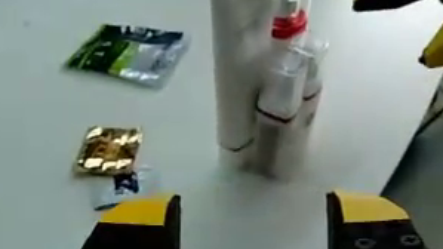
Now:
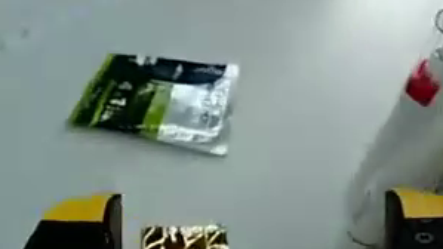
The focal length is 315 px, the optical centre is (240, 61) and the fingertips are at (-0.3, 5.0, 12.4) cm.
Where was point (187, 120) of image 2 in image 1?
[144, 66]
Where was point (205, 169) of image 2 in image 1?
[147, 96]
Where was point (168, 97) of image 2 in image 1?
[135, 51]
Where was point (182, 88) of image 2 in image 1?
[146, 46]
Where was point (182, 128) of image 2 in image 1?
[139, 70]
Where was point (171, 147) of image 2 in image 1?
[127, 81]
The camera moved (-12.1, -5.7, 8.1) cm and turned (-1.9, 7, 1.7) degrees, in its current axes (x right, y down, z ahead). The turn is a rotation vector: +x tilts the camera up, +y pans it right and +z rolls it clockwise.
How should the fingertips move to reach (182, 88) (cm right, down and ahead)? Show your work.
Match in image 1: (146, 46)
Lens distortion: small
With the camera's turn undone = (146, 46) rotated by (1.9, -7, -1.7) degrees = (101, 38)
Disparity in x = 101 - 182 = -81 px
Pixels from centre = 101 - 240 = -139 px
Depth = (focal length × move right - pixels from centre × move ahead) / disparity = (315 × (-12.1) - (-139) × 8.1) / (-81) = (-3811.5 - (-1125.9)) / (-81) = -2685.6 / (-81) = 33.2 cm
Right of the camera = (x - centre x) × depth / focal length = (182 - 240) × 33.2 / 315 = -6.1 cm
Down from the camera = (y - centre y) × depth / focal length = (88 - 61) × 33.2 / 315 = 2.8 cm
Offset = (right, down, depth) - fingertips = (-6.1, 2.8, 33.2) - (-0.3, 5.0, 12.4) = (-5.8, -2.2, 20.8) cm
If I closed now, would that point be between the fingertips? no
